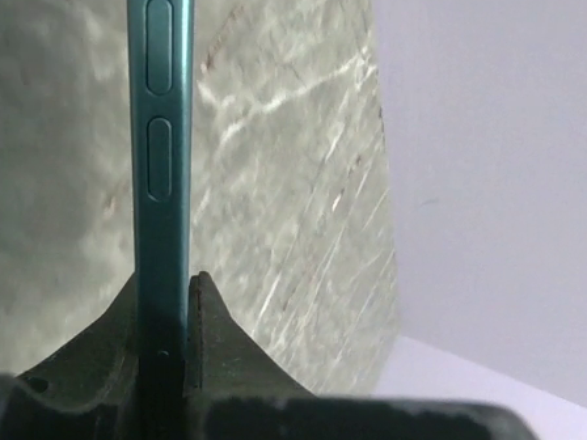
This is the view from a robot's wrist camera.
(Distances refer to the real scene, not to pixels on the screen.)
**Question:** What's the distance between the spot at pixel column 290, row 295 and the spot at pixel column 20, row 122?
**Answer:** approximately 27.9cm

**Question:** Who is nearer to the camera, the spot at pixel column 444, row 68 or the spot at pixel column 366, row 161?
**Answer:** the spot at pixel column 444, row 68

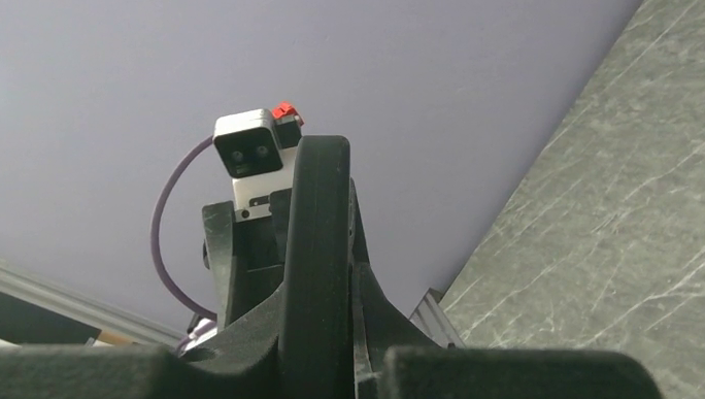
**Question:** What's the distance between the spot at pixel column 322, row 215 and the spot at pixel column 101, row 199?
**Answer:** approximately 76.4cm

**Question:** Who is nearer to the camera, the spot at pixel column 206, row 351 or the spot at pixel column 466, row 66?
**Answer:** the spot at pixel column 206, row 351

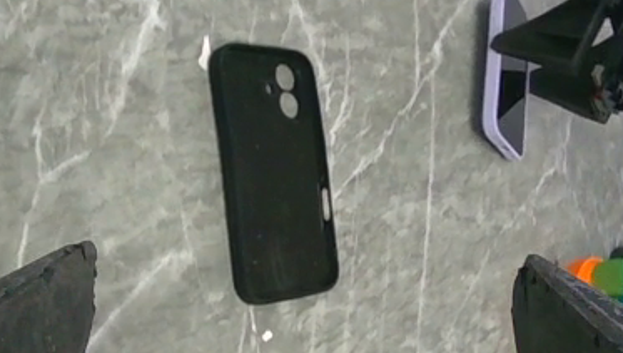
**Question:** What's the distance between the spot at pixel column 511, row 46 and the spot at pixel column 166, row 310?
**Answer:** approximately 35.9cm

**Question:** Who is nearer to the camera, the spot at pixel column 577, row 301 or the spot at pixel column 166, row 310?
**Answer:** the spot at pixel column 577, row 301

